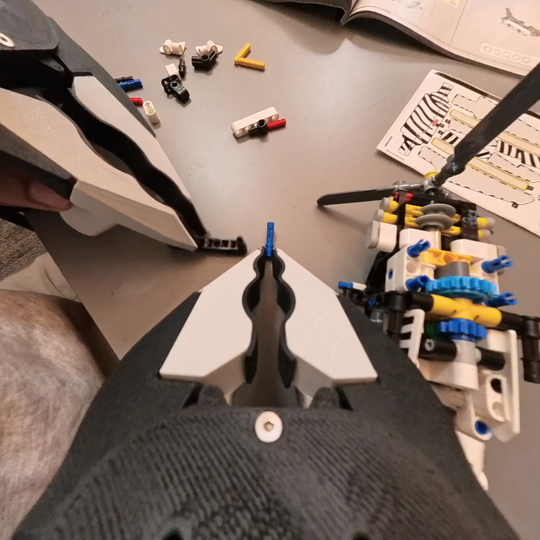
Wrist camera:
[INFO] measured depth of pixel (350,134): 18.3 cm.
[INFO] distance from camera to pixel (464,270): 9.1 cm.
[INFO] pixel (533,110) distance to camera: 18.4 cm.
